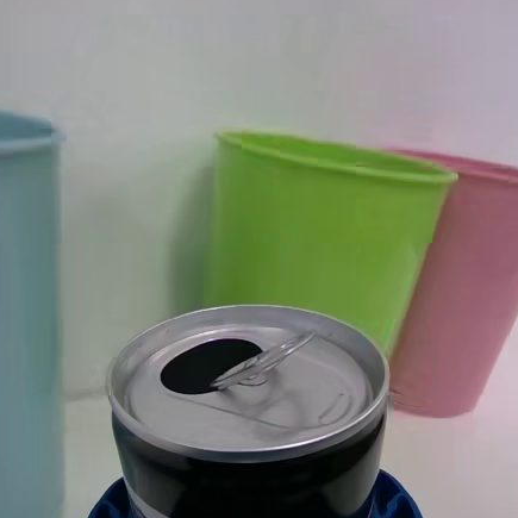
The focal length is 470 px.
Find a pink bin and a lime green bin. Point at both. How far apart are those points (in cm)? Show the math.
Pink bin: pixel (487, 243), depth ≈ 36.7 cm
Lime green bin: pixel (355, 236), depth ≈ 27.0 cm
Offset in the image plane ≈ 12.5 cm
Depth offset = 36.7 - 27.0 = 9.7 cm
Distance = √(offset in the image plane² + depth offset²) = √(12.5² + 9.7²) = 15.8 cm
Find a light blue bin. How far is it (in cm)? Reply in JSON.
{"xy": [17, 375], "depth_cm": 20.2}
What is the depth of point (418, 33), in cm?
40.8
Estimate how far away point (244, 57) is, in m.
0.339
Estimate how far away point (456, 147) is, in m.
0.498
